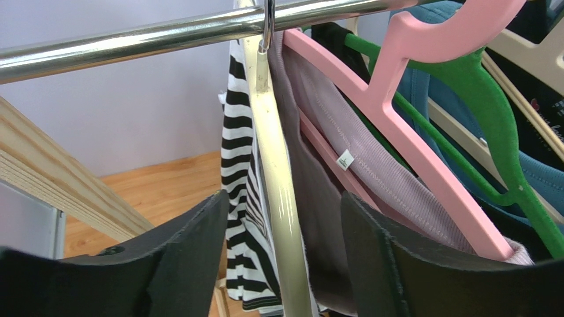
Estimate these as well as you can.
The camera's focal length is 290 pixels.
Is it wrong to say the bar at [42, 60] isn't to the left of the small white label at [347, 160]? yes
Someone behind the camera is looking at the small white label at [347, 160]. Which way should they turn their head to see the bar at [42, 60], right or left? left
